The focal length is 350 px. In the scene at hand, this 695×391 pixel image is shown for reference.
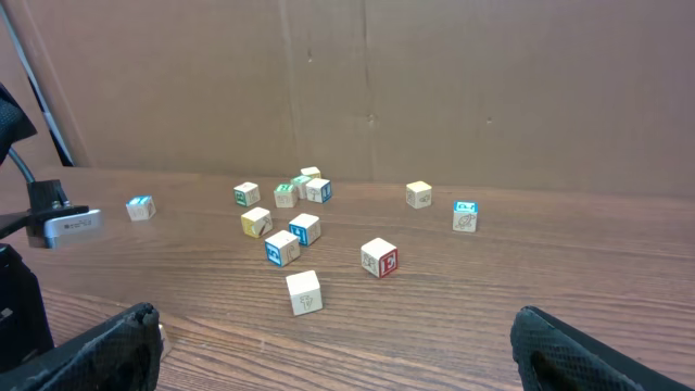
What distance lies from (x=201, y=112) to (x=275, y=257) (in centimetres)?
43.7

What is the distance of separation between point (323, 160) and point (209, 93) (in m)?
0.267

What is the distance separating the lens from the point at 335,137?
25.59 inches

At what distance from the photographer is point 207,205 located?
618mm

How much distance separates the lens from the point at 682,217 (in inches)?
18.45

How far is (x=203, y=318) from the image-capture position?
1.199 ft

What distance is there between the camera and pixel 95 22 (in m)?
0.728

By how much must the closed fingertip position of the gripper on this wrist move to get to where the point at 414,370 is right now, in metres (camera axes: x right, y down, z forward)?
(0.058, 0.112, 0.197)

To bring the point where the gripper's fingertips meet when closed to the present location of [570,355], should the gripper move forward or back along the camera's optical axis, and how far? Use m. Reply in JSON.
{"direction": "back", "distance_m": 0.023}

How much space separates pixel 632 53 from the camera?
46.6 centimetres

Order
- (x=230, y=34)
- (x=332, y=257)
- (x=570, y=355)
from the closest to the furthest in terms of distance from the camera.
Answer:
(x=570, y=355), (x=332, y=257), (x=230, y=34)

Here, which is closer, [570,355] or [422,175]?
[570,355]

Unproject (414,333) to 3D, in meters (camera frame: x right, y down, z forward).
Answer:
(0.065, 0.130, 0.326)

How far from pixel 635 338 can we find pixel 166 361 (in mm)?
417

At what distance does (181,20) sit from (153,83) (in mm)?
163

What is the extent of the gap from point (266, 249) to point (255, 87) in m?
0.351

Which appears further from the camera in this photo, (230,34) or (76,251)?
(230,34)

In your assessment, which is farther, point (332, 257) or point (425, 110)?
point (425, 110)

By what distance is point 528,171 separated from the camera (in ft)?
1.870

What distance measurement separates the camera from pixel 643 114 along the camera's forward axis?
490 mm

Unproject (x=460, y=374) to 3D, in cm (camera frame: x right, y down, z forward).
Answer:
(9.5, 14.7, 28.6)

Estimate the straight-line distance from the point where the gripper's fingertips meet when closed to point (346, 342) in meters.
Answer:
0.250

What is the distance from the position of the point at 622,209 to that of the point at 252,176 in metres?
0.645

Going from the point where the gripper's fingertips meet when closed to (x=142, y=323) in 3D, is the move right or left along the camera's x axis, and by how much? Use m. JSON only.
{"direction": "left", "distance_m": 0.049}

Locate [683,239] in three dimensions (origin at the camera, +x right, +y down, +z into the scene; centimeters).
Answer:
(41.2, 5.5, 42.4)

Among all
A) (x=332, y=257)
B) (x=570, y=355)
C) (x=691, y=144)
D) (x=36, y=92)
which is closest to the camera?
(x=570, y=355)

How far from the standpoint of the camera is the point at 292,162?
703 millimetres
